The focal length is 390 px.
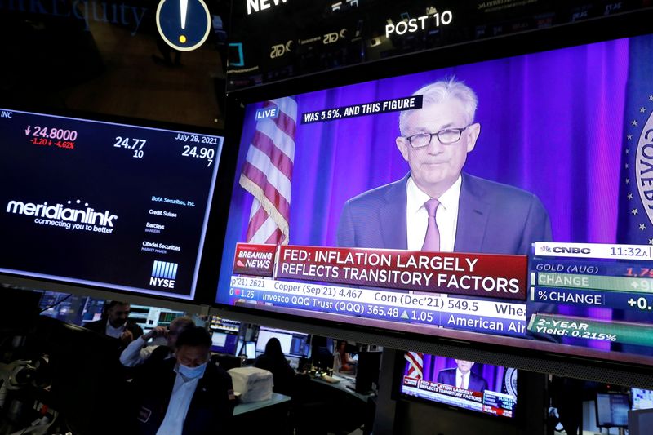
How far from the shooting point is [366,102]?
1.71 metres

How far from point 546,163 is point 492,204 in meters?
0.21

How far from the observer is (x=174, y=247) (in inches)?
75.5

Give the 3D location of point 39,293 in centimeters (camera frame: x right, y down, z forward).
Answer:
(-168, 44, 229)

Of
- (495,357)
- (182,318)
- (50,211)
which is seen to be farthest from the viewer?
(182,318)

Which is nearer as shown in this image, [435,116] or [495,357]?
[495,357]

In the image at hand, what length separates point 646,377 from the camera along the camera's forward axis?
103 centimetres

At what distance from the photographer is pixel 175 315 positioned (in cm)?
743

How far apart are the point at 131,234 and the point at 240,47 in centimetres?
105

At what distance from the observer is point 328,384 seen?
4.49 metres

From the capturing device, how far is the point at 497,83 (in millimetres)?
1442

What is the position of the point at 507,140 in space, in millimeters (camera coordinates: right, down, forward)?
(630, -267, 1363)

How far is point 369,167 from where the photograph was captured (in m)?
1.62

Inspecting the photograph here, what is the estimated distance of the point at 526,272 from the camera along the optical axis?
122 cm

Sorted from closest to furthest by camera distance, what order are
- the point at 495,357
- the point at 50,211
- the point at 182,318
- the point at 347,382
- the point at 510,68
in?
the point at 495,357, the point at 510,68, the point at 50,211, the point at 182,318, the point at 347,382

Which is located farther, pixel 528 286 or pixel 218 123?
pixel 218 123

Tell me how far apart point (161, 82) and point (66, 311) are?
3.38 m

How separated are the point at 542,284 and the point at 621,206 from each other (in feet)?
1.04

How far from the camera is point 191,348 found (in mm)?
2232

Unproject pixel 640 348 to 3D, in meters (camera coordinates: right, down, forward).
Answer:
(0.84, 0.35, 1.04)

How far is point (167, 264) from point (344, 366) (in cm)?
410

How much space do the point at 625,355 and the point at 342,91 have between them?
55.5 inches
